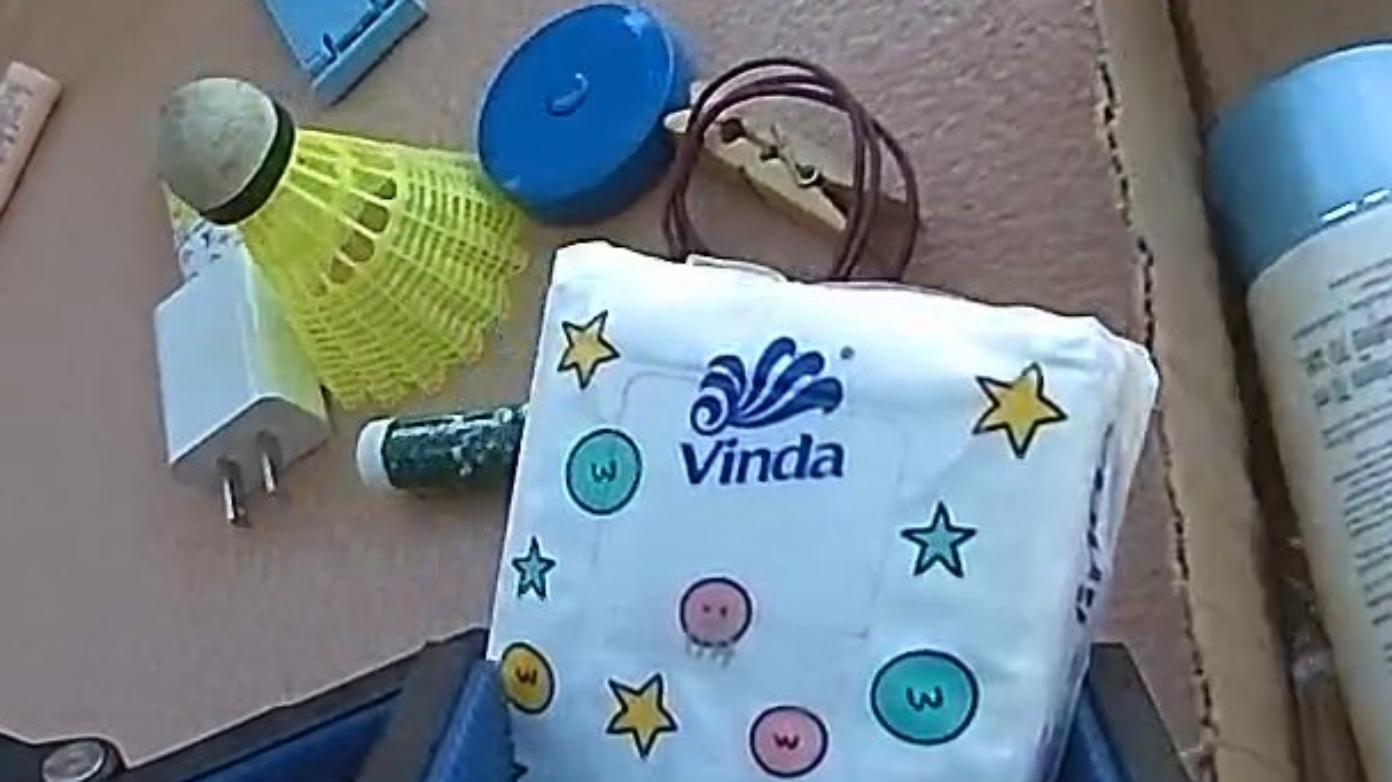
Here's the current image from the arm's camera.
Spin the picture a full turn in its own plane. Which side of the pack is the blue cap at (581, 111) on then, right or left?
Left
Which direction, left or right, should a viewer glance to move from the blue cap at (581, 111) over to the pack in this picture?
Right
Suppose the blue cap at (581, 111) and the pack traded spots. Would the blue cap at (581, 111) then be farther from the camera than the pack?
No
